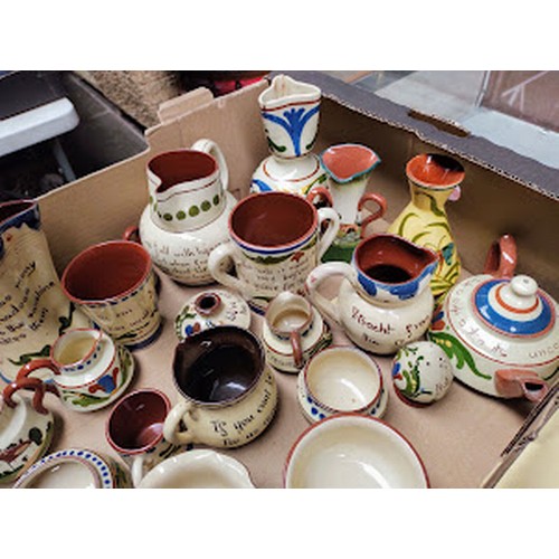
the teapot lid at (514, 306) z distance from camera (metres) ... 0.64
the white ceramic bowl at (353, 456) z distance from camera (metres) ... 0.62
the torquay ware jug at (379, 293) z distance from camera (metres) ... 0.65
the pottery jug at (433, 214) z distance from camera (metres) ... 0.71
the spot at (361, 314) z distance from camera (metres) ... 0.67
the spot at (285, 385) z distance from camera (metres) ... 0.70
